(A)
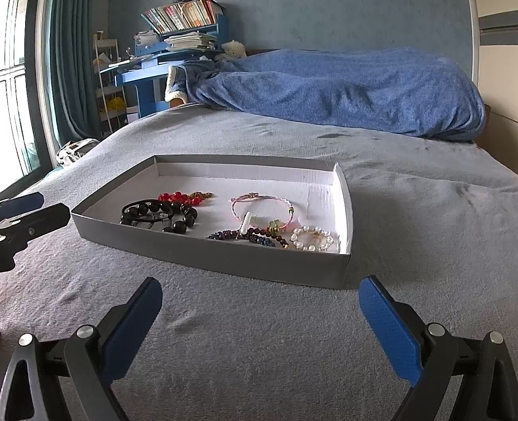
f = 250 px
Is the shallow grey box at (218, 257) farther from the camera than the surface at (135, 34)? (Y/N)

N.

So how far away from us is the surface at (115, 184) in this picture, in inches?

11.8 inches.

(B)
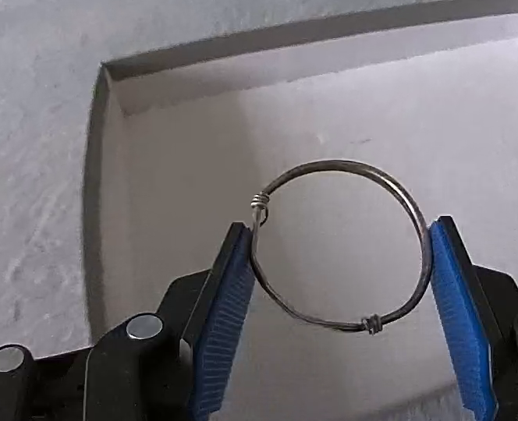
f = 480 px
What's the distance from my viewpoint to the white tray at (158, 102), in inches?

10.1 inches.

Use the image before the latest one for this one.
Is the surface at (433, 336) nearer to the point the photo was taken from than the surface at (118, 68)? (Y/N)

Y.

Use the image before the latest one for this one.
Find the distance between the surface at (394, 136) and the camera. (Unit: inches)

27.2 inches.

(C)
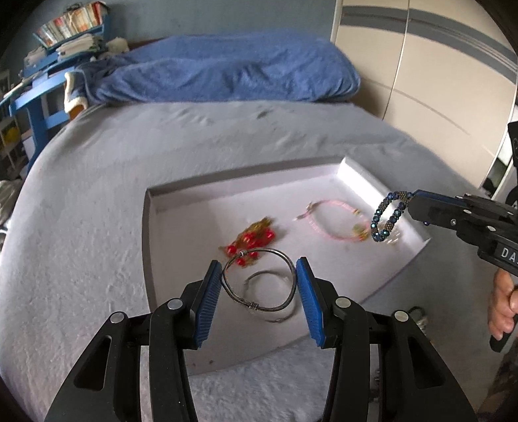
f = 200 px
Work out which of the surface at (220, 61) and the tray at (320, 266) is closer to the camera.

The tray at (320, 266).

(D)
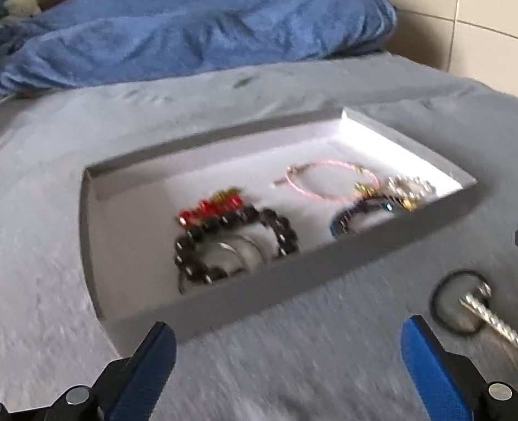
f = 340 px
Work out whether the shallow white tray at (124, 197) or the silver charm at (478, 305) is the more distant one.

The shallow white tray.

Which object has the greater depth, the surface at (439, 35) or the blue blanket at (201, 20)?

The surface at (439, 35).

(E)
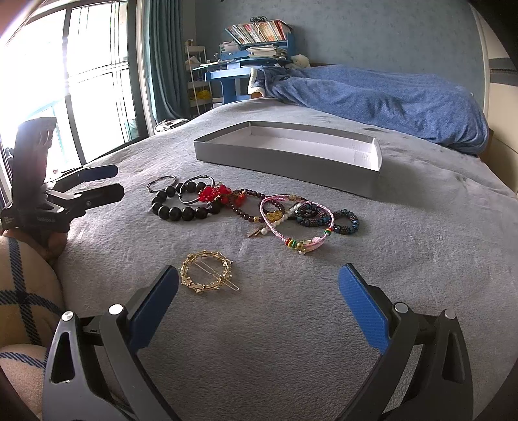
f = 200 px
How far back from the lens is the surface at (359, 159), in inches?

12.4 inches.

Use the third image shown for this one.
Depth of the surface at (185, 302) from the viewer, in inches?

3.1 inches.

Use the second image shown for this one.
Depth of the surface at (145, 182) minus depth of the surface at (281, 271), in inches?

1.2 inches.

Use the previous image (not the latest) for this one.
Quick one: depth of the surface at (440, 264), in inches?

8.5 inches.

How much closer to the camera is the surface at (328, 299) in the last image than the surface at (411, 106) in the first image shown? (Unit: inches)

23.7 inches.

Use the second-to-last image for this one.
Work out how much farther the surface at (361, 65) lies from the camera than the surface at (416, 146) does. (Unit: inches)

22.2 inches.

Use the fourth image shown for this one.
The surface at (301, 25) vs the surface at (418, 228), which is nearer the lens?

The surface at (418, 228).

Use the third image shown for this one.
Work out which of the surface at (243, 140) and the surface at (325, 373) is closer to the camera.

The surface at (325, 373).

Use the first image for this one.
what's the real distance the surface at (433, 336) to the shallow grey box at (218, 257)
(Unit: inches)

6.3 inches.

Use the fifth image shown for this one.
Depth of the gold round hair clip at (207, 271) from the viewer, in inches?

5.6 inches.

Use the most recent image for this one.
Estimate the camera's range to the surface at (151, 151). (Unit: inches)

16.1 inches.

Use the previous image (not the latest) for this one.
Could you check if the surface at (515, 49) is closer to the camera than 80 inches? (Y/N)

Y.

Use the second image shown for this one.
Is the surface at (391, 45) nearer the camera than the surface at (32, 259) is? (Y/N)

N.

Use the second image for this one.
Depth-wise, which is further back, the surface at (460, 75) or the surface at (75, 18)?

The surface at (75, 18).

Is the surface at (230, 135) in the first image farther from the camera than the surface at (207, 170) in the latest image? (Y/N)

Y.

